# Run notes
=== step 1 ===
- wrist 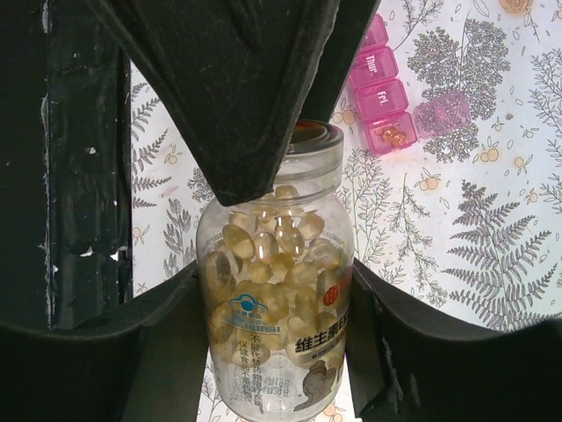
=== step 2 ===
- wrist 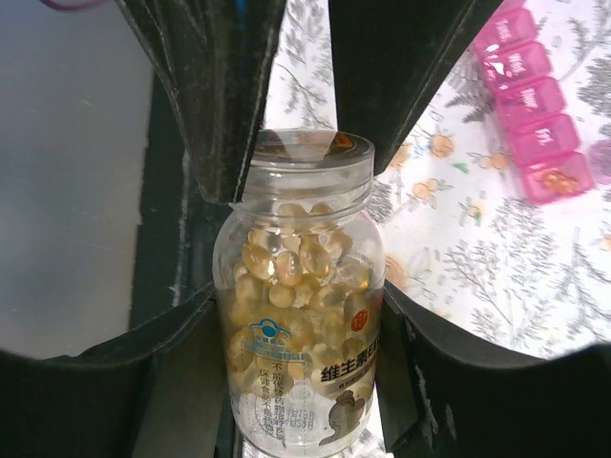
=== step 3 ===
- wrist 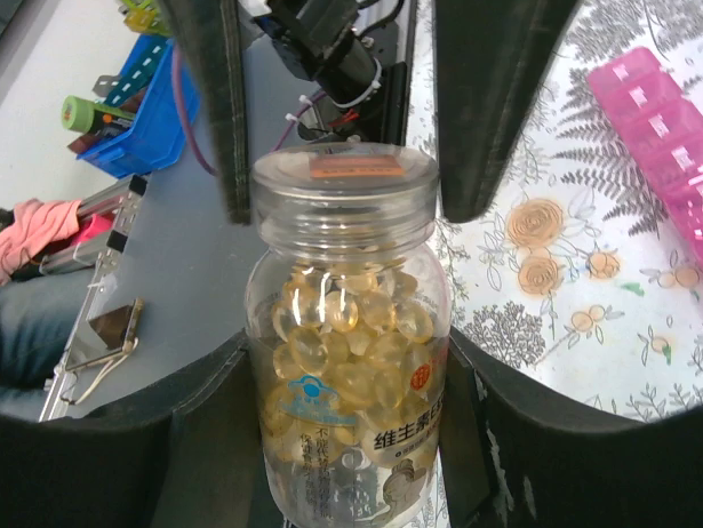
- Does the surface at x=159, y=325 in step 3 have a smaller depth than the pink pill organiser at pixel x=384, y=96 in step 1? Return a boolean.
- False
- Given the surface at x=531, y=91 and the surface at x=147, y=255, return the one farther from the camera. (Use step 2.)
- The surface at x=147, y=255
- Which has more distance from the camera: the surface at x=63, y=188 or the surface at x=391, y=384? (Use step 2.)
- The surface at x=63, y=188
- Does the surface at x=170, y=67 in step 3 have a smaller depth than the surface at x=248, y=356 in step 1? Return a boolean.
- False
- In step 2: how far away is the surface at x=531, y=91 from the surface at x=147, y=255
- 0.352 m
